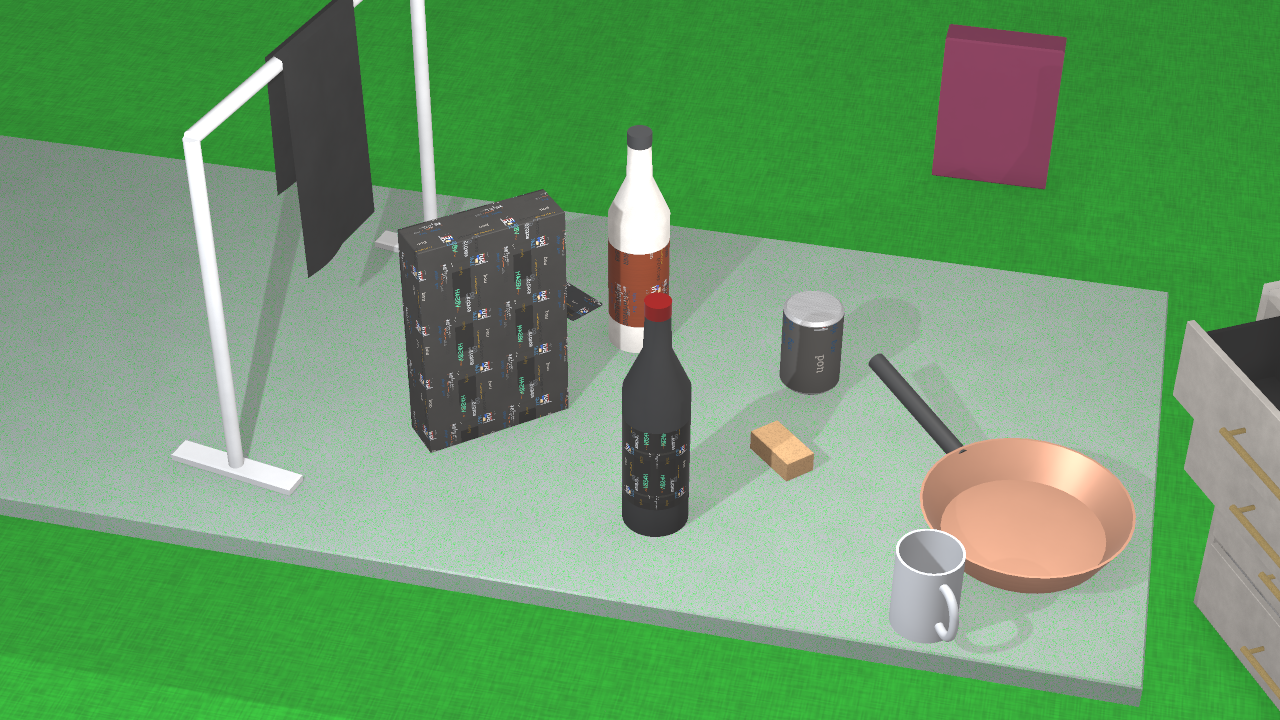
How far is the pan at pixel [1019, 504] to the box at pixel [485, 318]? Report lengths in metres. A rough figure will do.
around 0.7 metres

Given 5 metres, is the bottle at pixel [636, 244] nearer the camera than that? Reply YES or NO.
YES

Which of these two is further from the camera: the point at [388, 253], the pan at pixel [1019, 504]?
the point at [388, 253]

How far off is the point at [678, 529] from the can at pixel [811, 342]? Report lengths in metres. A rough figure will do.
around 0.3 metres

